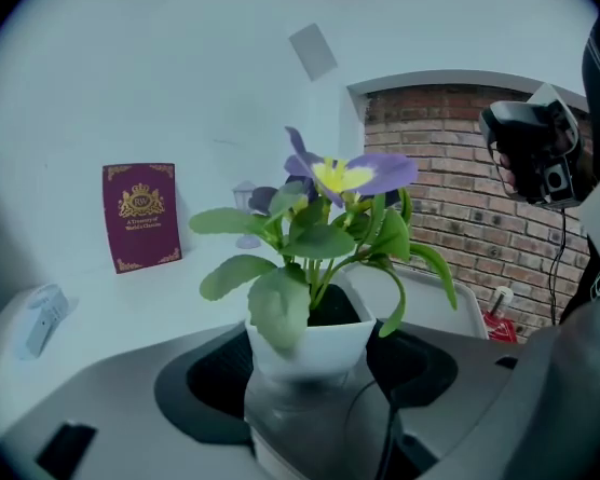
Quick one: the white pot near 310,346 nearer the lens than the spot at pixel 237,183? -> yes
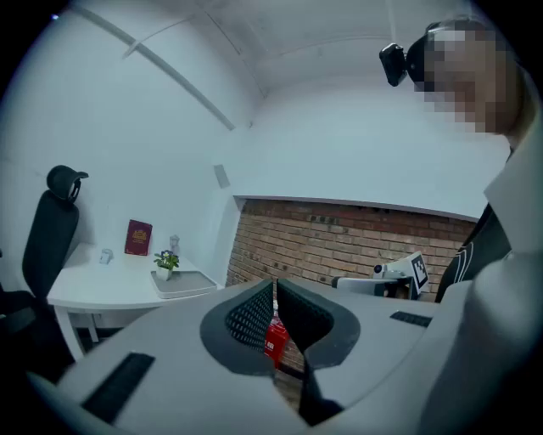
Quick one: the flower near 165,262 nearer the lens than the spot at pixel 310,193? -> yes
